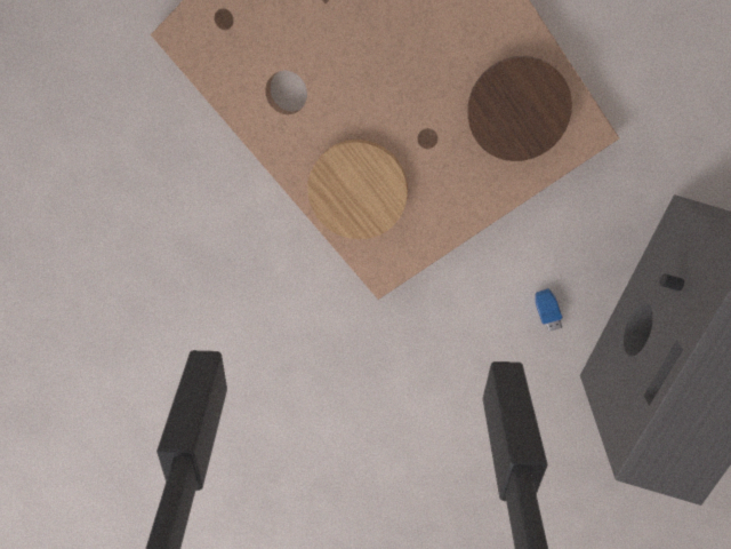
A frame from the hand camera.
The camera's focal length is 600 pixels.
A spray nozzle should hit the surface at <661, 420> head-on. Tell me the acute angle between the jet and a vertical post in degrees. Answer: 0
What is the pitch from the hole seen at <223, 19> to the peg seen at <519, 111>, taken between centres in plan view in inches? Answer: 6
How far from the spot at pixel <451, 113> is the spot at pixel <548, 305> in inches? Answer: 5
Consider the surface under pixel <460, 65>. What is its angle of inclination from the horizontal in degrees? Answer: 0
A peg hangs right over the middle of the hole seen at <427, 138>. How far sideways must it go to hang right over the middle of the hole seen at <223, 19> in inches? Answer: 4
